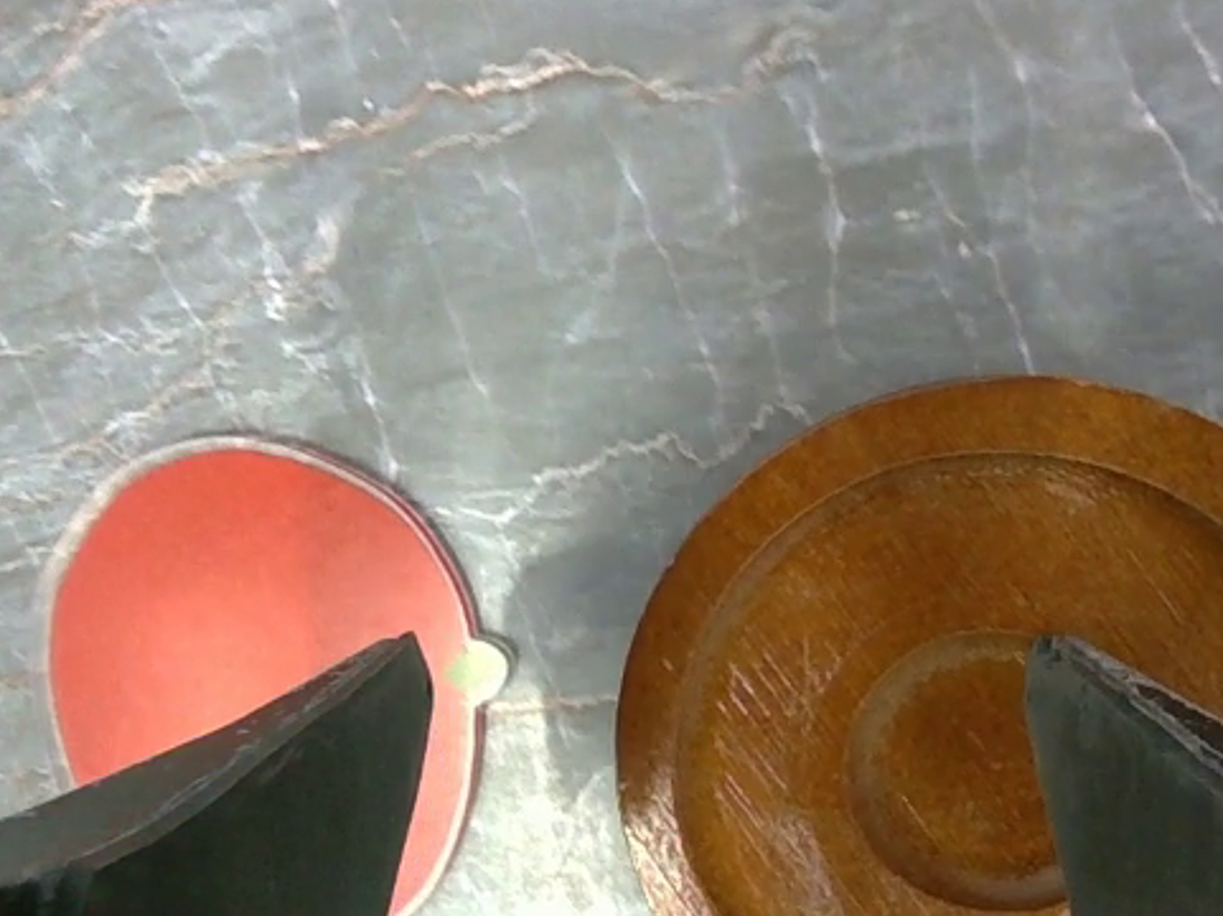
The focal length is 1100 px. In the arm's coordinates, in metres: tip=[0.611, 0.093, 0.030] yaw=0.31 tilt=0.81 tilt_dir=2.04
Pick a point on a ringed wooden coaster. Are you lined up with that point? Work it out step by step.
Ringed wooden coaster: pixel (997, 512)
Going straight down, the gripper lands at: (729, 650)
Gap right in the picture ≈ 0.037 m
Gap up in the picture ≈ 0.020 m
Picture right, in the arm's axes = (cos(yaw), sin(yaw)) = (cos(0.31), sin(0.31)) = (0.952, 0.305)
Picture up, in the arm's axes = (-sin(yaw), cos(yaw)) = (-0.305, 0.952)
Move = gap right · picture right + gap up · picture up = 0.037 · (0.952, 0.305) + 0.020 · (-0.305, 0.952) = (0.029, 0.030) m
Target = tip + move = (0.611, 0.093) + (0.029, 0.030) = (0.640, 0.123) m
Length of the move = √(0.029² + 0.030²) = 0.042 m
Lined up (within 0.02 m)? 0.042 ≥ 0.02, so no
